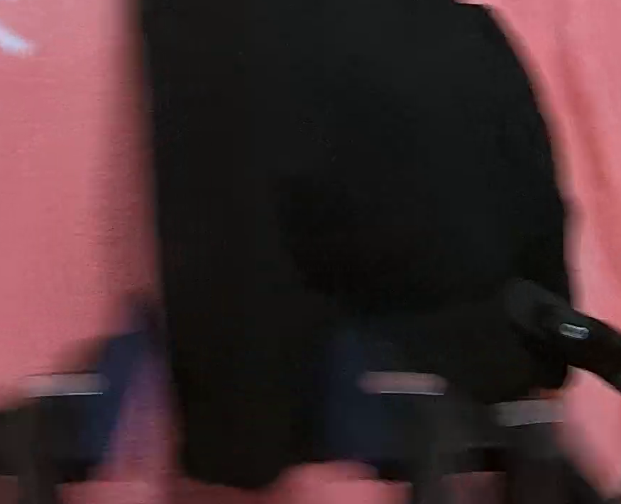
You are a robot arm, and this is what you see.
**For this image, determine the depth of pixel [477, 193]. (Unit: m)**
It's roughly 0.180 m from the lens.

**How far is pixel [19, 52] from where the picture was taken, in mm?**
That's 106 mm.

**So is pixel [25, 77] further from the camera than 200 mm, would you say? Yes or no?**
No.

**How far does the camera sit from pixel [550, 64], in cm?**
Maybe 41.3 cm.

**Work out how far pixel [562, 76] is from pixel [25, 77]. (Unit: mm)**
Approximately 515 mm.

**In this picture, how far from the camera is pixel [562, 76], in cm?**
41.7 cm, roughly.

